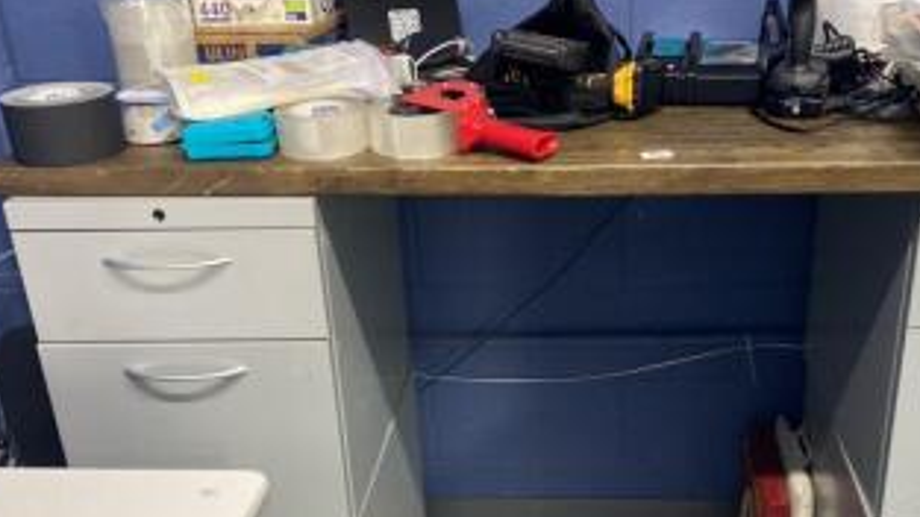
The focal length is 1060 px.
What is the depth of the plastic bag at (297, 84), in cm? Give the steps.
Opposite edges: (168, 93), (392, 66)
Actual size across the line of sight ≈ 29.1 cm
Size in the image = √((392 - 168)² + (93 - 66)²) = 226 px
Distance from the camera = focal length × actual size / size in the image = 1060 × 29.1 / 226 = 136.5 cm
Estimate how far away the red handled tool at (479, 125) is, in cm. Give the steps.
Opposite edges: (421, 85), (541, 161)
Actual size across the line of sight ≈ 17.3 cm
Size in the image = √((541 - 421)² + (161 - 85)²) = 142 px
Distance from the camera = focal length × actual size / size in the image = 1060 × 17.3 / 142 = 129.1 cm
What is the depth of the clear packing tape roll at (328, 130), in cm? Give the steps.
Opposite edges: (276, 130), (368, 130)
Actual size across the line of sight ≈ 11.2 cm
Size in the image = 368 - 276 = 92 px
Distance from the camera = focal length × actual size / size in the image = 1060 × 11.2 / 92 = 129.0 cm
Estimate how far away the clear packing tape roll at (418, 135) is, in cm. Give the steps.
Opposite edges: (369, 129), (455, 137)
Actual size across the line of sight ≈ 10.4 cm
Size in the image = √((455 - 369)² + (137 - 129)²) = 86 px
Distance from the camera = focal length × actual size / size in the image = 1060 × 10.4 / 86 = 128.2 cm
